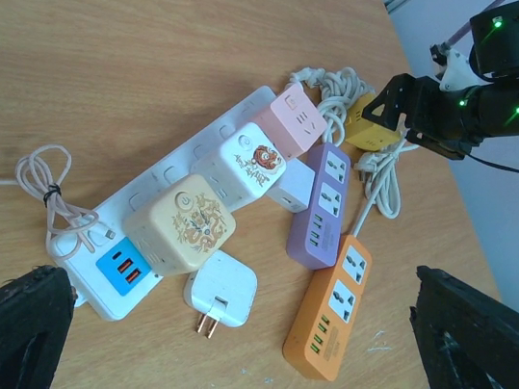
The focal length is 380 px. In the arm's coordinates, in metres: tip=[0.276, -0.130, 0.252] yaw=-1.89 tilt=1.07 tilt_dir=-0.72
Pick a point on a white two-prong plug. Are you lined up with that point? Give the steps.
White two-prong plug: at (220, 291)
Going straight down, the gripper lands at: (49, 327)
Offset right in the image ≈ 0.134 m
Offset up in the image ≈ 0.037 m
Image right, in the arm's axes = (cos(yaw), sin(yaw)) = (cos(-1.89), sin(-1.89)) = (-0.314, -0.949)
Image up, in the arm's axes = (-sin(yaw), cos(yaw)) = (0.949, -0.314)
Move = offset right × image right + offset up × image up = 0.134 × (-0.314, -0.949) + 0.037 × (0.949, -0.314) = (-0.007, -0.139) m
New position = tip + move = (0.276, -0.130) + (-0.007, -0.139) = (0.269, -0.269) m
Length of the move = √((-0.007)² + (-0.139)²) = 0.139 m
Lined up (within 0.02 m)? 0.139 ≥ 0.02, so no
